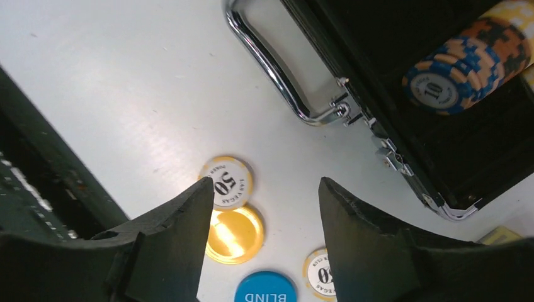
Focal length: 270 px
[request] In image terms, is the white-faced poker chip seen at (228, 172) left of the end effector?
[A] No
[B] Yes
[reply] B
